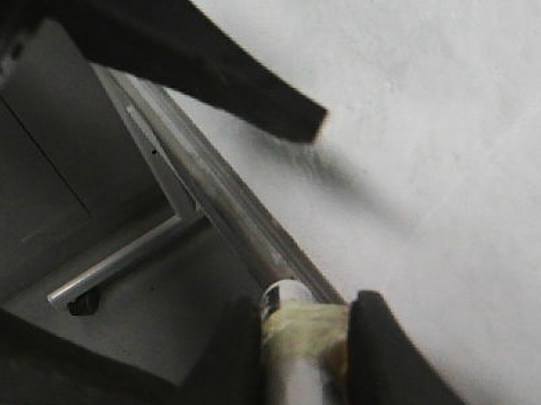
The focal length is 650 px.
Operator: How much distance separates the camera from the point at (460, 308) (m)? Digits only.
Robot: 0.207
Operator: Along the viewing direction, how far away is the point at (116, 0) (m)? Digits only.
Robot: 0.145
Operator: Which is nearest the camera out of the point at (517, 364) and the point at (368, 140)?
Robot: point at (517, 364)
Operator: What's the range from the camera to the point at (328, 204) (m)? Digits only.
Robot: 0.251
